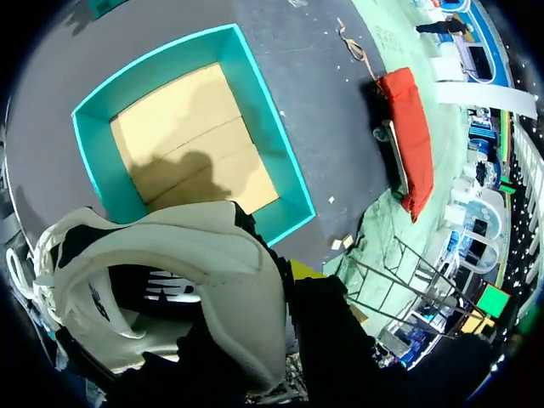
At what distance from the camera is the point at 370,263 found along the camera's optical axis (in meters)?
2.15

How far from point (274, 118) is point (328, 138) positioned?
1.25 metres

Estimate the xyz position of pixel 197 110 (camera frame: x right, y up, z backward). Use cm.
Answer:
(-16.0, 17.4, -31.5)

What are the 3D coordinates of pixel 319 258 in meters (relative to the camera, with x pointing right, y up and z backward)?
(0.145, -0.211, -0.569)

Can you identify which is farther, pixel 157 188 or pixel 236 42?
pixel 157 188

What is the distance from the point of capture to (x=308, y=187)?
4.655ft

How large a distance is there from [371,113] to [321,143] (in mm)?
760

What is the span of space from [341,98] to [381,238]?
1831 mm

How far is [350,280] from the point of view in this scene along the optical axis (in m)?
1.98

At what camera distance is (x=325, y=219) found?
5.171ft

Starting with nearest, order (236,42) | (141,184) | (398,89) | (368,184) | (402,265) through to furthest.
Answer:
(236,42), (141,184), (398,89), (368,184), (402,265)

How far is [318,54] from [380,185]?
1.50m

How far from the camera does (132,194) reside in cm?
27.5

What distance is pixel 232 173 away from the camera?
38.0 centimetres

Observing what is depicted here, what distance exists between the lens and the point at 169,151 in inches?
12.33

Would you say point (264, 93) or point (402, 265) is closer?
point (264, 93)

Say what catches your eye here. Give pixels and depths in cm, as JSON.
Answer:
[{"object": "box", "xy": [272, 127], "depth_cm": 27.1}]

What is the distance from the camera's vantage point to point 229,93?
0.33 m
